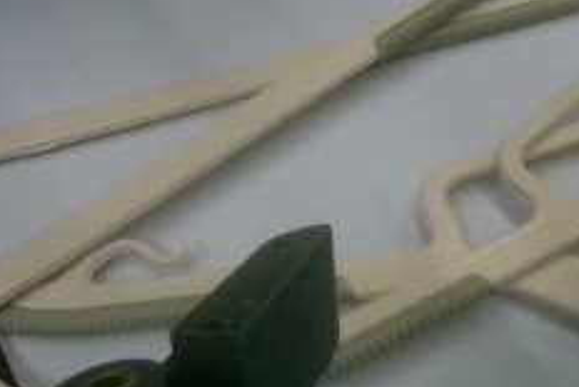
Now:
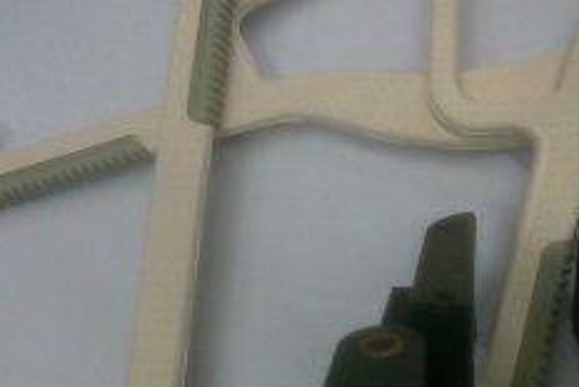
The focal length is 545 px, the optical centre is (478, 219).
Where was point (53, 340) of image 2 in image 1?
out of view
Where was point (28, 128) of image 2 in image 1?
[225, 249]
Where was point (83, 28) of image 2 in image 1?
[291, 167]
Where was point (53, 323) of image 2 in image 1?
out of view
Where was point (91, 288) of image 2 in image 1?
out of view
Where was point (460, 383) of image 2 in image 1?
on the gripper
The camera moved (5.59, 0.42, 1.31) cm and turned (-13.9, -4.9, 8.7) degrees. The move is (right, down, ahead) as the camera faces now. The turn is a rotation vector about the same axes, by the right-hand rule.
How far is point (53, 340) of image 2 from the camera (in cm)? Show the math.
Same point in image 1: out of view, so can't triangulate
Estimated depth ~ 12.0 cm
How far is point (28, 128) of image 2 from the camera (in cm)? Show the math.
Same point in image 1: (225, 249)
Lens distortion: small
Without the rotation = (225, 249) rotated by (13.9, 4.9, -8.7) degrees = (275, 151)
Parallax in x = 275 - 28 = 247 px
Pixels from centre = 275 - 478 = -203 px
Depth = (focal length * move right - pixels from centre * move ahead) / parallax = (545 * 5.59 - (-203) * 1.31) / 247 = (3046.55 - (-265.93)) / 247 = 3312.48 / 247 = 13.4 cm
